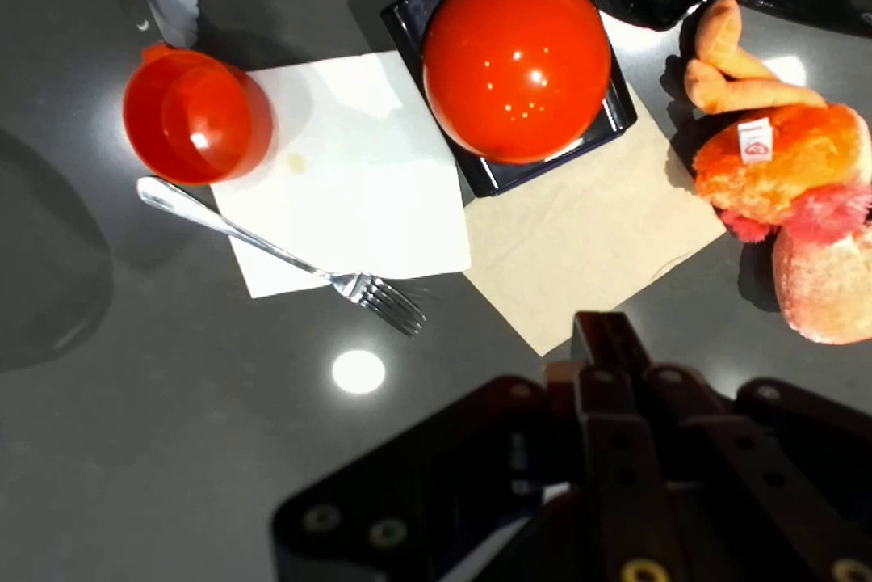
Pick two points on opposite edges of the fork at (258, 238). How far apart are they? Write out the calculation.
Actual size: about 20.9 cm
Endpoints: (140, 178), (424, 322)
Size in pixels = sqrt((424 - 140)^2 + (322 - 178)^2) = 318 px
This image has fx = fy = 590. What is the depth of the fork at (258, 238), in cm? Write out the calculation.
Depth = focal length * actual size / size in pixels = 590 * 20.9 / 318 = 38.8 cm
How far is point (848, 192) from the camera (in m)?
0.334
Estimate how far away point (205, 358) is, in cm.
45.3
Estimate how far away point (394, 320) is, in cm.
43.9
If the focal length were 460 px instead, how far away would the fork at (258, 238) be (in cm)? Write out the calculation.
Depth = focal length * actual size / size in pixels = 460 * 20.9 / 318 = 30.2 cm
